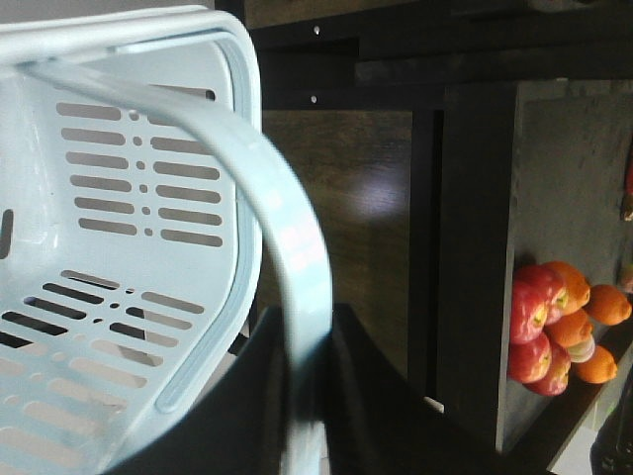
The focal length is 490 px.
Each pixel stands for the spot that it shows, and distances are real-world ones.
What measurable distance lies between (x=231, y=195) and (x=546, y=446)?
39.80 inches

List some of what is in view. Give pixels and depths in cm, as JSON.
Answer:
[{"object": "handle", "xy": [281, 208], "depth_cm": 9.9}, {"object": "slotted basket wall", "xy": [130, 198], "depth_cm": 31.5}]

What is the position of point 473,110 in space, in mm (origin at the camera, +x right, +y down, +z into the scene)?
(224, -140, 645)

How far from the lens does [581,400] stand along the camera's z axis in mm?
1130

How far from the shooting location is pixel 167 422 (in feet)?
0.837

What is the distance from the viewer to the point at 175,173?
1.012 ft

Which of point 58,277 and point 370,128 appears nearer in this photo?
point 58,277

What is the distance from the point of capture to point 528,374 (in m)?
0.798

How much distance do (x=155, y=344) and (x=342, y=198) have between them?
66.2 cm

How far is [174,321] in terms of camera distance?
0.310m

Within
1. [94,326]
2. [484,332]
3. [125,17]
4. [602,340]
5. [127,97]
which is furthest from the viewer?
[602,340]

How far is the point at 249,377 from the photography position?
8.1cm

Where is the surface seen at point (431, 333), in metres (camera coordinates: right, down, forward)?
(0.213, 0.199, 0.816)

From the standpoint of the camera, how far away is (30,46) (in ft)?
0.541

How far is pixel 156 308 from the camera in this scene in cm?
31.1

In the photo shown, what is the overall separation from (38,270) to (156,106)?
0.793 ft

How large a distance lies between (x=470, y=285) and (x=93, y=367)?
22.08 inches

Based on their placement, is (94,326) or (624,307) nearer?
(94,326)
